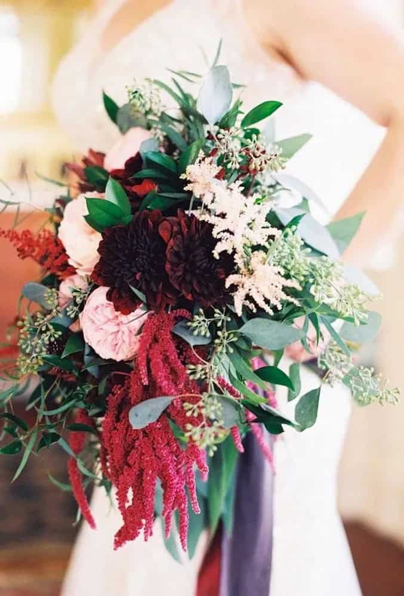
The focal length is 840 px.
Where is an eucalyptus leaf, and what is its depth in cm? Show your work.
Position in the image: (219, 480)
Edge pixels: (211, 533), (228, 437)
Size in the image = √((228 - 211)² + (533 - 437)²) = 97 px
Real size ≈ 12.5 cm
Depth = focal length × real size / size in the image = 840 × 12.5 / 97 = 108.2 cm
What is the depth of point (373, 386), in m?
0.898
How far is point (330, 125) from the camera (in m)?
1.223
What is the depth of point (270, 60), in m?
1.133
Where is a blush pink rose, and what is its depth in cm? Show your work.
Position in the image: (80, 235)
Edge pixels: (77, 197), (83, 275)
Size in the image = √((83 - 77)² + (275 - 197)²) = 78 px
Real size ≈ 8.6 cm
Depth = focal length × real size / size in the image = 840 × 8.6 / 78 = 92.6 cm
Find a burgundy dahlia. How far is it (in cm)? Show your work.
Position in the image: (134, 263)
Edge pixels: (134, 214), (134, 309)
Size in the image = 309 - 214 = 95 px
Real size ≈ 9.4 cm
Depth = focal length × real size / size in the image = 840 × 9.4 / 95 = 83.1 cm
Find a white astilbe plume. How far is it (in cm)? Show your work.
Position in the image: (238, 220)
Edge pixels: (214, 187), (262, 246)
Size in the image = √((262 - 214)² + (246 - 187)²) = 76 px
Real size ≈ 7.5 cm
Depth = focal length × real size / size in the image = 840 × 7.5 / 76 = 82.9 cm
